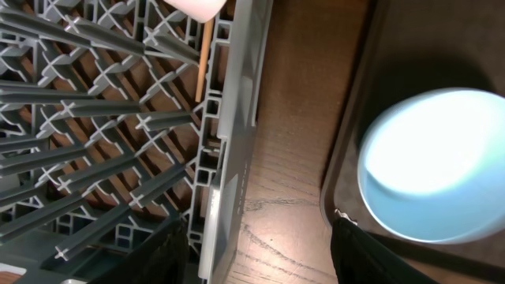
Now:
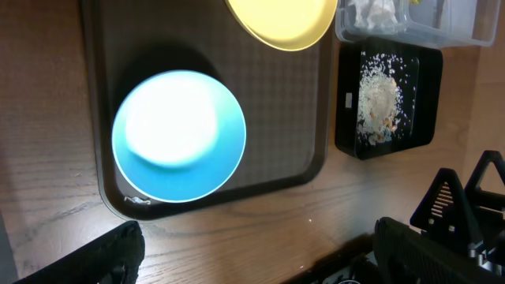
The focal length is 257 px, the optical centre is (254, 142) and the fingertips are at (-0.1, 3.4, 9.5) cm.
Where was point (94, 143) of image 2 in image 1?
[331, 148]
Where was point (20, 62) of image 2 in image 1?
[303, 65]
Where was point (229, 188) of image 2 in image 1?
[452, 252]
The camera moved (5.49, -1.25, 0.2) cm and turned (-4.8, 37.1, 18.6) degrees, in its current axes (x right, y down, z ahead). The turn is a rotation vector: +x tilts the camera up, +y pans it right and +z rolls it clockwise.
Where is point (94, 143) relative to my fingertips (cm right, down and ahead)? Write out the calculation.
Match in image 1: (331, 148)
Lens distortion: small
Corrected for the turn = (331, 148) rotated by (4.8, -37.1, -18.6) degrees = (155, 129)
Parallax in x = 155 - 94 = 61 px
Pixels from centre = 155 - 254 = -99 px
Depth = (focal length * move right - pixels from centre * move ahead) / parallax = (257 * 5.49 - (-99) * 0.2) / 61 = (1410.93 - (-19.8)) / 61 = 1430.73 / 61 = 23.5 cm
Right of the camera = (x - centre x) * depth / focal length = (94 - 254) * 23.5 / 257 = -14.6 cm
Down from the camera = (y - centre y) * depth / focal length = (143 - 142) * 23.5 / 257 = 0.1 cm
Offset = (right, down, depth) - fingertips = (-14.6, 0.1, 23.5) - (-0.1, 3.4, 9.5) = (-14.5, -3.3, 14.0) cm
Between the fingers? no
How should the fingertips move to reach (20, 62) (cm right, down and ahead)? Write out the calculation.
Match in image 1: (303, 65)
Lens distortion: small
Corrected for the turn = (303, 65) rotated by (4.8, -37.1, -18.6) degrees = (90, 45)
Parallax in x = 90 - 20 = 70 px
Pixels from centre = 90 - 254 = -164 px
Depth = (focal length * move right - pixels from centre * move ahead) / parallax = (257 * 5.49 - (-164) * 0.2) / 70 = (1410.93 - (-32.8)) / 70 = 1443.73 / 70 = 20.6 cm
Right of the camera ~ -19.0 cm
Down from the camera ~ -6.5 cm
Offset = (right, down, depth) - fingertips = (-19.0, -6.5, 20.6) - (-0.1, 3.4, 9.5) = (-18.9, -9.9, 11.1) cm
Between the fingers? no
